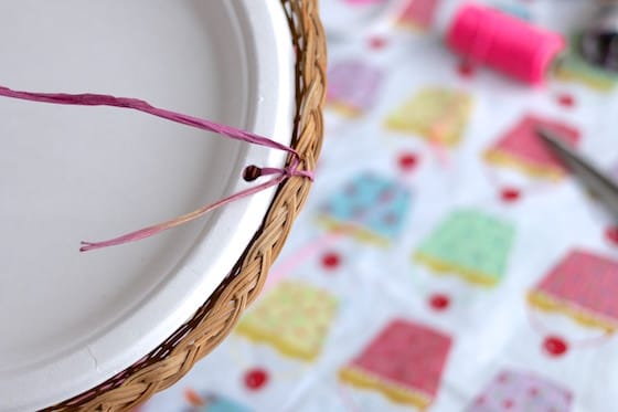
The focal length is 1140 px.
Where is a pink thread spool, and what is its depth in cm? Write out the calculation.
Pixel: (503, 43)
Edge pixels: (451, 24), (553, 60)
Size in the image = √((553 - 451)² + (60 - 24)²) = 108 px
Actual size ≈ 4.6 cm
Depth = focal length × actual size / size in the image = 1140 × 4.6 / 108 = 48.6 cm
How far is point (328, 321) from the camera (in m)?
0.435
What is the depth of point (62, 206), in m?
0.341
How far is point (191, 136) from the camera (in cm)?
34.5
